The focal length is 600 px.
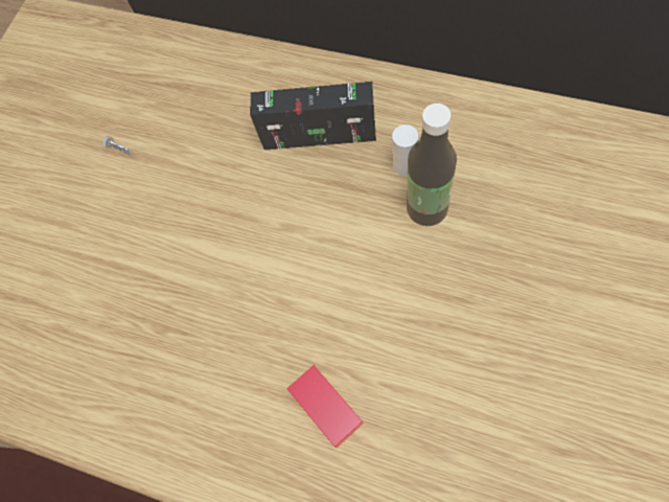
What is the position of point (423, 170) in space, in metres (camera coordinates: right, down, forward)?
(0.107, -0.096, 0.717)

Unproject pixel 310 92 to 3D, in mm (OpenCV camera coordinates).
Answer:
(-33, -223, 840)

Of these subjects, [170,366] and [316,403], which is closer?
[316,403]

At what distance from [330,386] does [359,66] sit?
51.7cm

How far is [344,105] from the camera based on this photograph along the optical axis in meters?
0.826

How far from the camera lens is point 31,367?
83.3cm

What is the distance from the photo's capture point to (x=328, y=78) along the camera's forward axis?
0.963m

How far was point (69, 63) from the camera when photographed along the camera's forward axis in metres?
1.030

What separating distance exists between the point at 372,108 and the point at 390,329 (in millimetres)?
307

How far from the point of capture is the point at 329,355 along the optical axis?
797 millimetres

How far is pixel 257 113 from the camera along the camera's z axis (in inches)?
32.90

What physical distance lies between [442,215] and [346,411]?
0.299 meters

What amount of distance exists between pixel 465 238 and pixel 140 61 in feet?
2.049

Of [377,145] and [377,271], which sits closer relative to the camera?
[377,271]

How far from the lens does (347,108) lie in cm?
82.9

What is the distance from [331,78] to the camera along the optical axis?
0.962 m

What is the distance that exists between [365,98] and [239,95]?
0.246 metres

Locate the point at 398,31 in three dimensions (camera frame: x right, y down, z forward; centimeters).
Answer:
(13.0, -44.3, 120.5)

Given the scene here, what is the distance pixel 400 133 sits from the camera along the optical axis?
81.7 cm

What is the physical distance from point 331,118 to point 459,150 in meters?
0.198

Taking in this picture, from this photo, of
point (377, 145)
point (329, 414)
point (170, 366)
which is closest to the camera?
point (329, 414)

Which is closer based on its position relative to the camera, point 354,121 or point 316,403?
point 316,403

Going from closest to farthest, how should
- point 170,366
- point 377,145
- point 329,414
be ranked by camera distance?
point 329,414
point 170,366
point 377,145
